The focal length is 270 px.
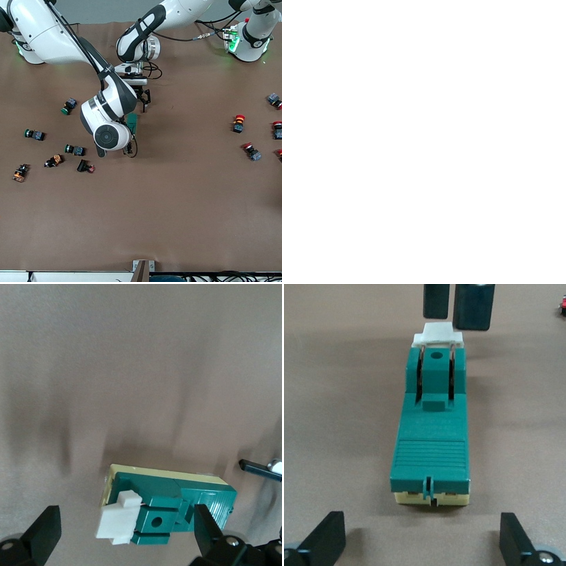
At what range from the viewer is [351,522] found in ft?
0.516

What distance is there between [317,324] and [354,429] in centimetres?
19.4

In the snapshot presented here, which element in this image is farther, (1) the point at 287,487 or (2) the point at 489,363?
(2) the point at 489,363

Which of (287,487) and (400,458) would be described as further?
(287,487)

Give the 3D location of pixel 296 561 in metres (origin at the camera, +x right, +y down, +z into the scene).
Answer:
(-0.050, 0.054, 0.106)

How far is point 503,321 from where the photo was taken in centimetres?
31.8

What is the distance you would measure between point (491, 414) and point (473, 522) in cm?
9.1

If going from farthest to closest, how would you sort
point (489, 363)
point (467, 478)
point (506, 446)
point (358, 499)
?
point (489, 363) > point (506, 446) > point (358, 499) > point (467, 478)

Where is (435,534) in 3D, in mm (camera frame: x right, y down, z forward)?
(6, 62, 149)

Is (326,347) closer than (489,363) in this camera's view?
No

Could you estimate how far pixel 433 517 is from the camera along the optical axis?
6.15 inches

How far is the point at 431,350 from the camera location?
19.1 centimetres

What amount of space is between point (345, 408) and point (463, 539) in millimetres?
141

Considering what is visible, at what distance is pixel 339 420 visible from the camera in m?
0.216

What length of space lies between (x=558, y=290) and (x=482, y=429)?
11.99 inches

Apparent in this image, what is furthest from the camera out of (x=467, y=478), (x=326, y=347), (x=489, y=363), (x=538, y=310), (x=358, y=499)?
(x=538, y=310)

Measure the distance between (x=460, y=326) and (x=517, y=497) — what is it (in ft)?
0.382

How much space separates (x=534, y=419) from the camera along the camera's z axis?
0.673 feet

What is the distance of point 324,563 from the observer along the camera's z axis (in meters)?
0.127

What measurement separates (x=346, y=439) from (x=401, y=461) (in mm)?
70

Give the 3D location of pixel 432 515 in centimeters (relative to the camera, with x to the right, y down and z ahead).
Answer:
(0.5, 5.3, 15.7)

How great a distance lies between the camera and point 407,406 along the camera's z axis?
17.8cm

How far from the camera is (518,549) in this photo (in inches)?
4.47
